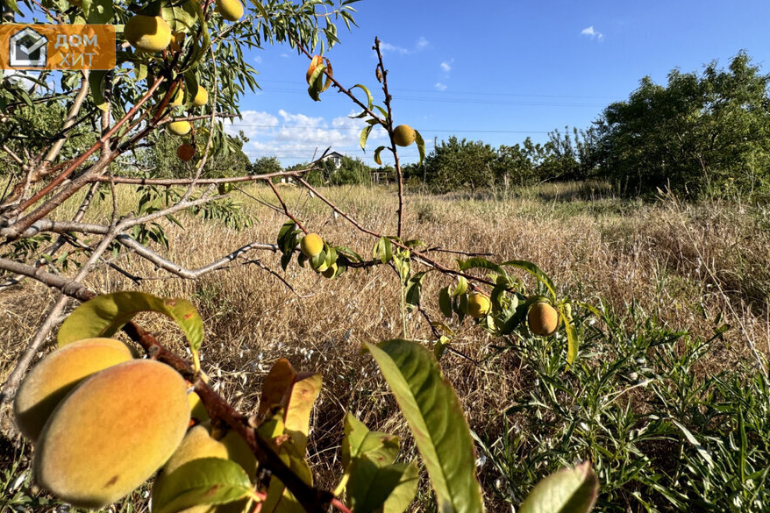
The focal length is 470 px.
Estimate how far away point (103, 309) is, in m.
0.447
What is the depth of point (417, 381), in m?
0.398
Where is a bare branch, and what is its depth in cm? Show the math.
Pixel: (183, 269)
Opposite edges: (117, 238), (276, 252)
Span in the image = √((276 - 117)² + (252 - 238)²) = 160 px
Real span ≈ 32.3 cm
Depth = focal length · real span / span in the image = 470 · 32.3 / 160 = 94.9 cm
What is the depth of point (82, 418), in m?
0.401
